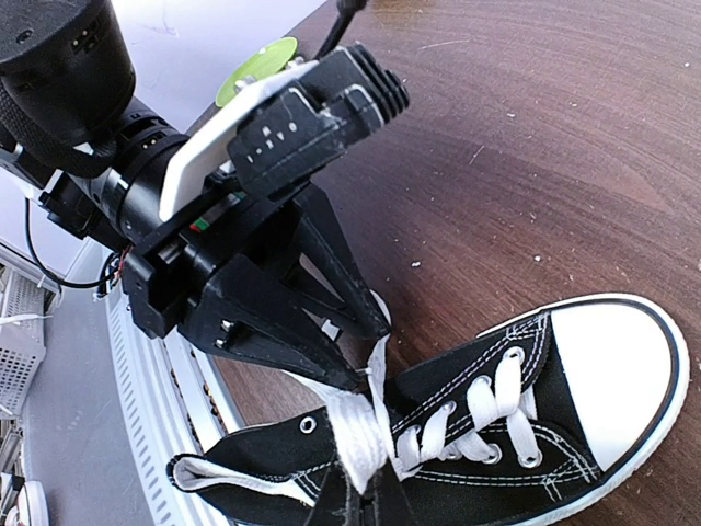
In this picture, how far from the camera is the point at (616, 471)? 99 mm
In this picture, how far from the camera is the point at (562, 399)? 117 mm
In this picture, how far from the camera is the point at (456, 158)? 244 mm
In this picture, how far from the camera is the point at (495, 323)? 181 mm
In this picture, how far from the camera is the point at (484, 352)? 145 mm
In this picture, how far from the camera is the point at (666, 143)? 167 mm
what is distance of the point at (145, 354) to the camera 317 mm
